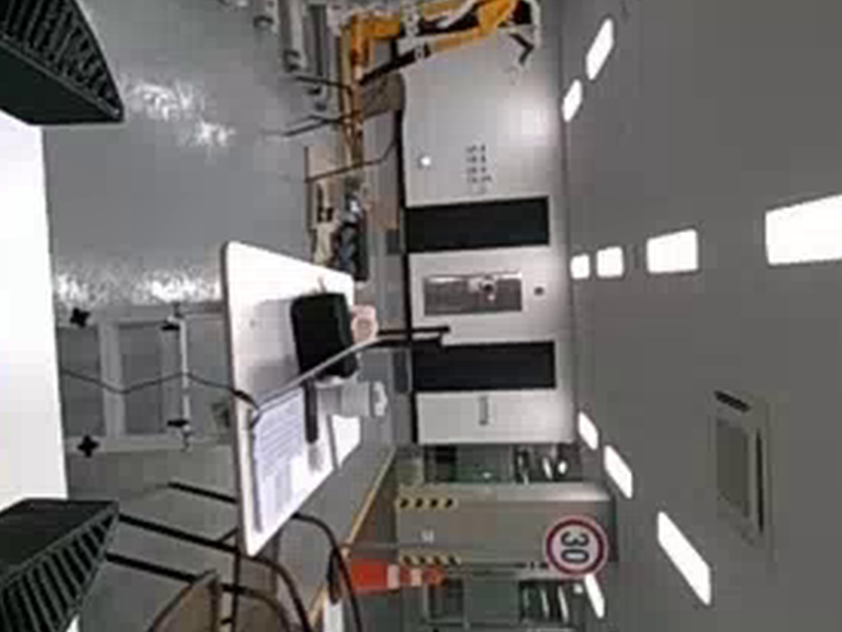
### Would the round red-rimmed sign go between two walls 110 centimetres apart? Answer yes or no.
Yes

### what is distance of the round red-rimmed sign to the camera
Round it. Write numbers in words.
Four hundred seventy-seven centimetres

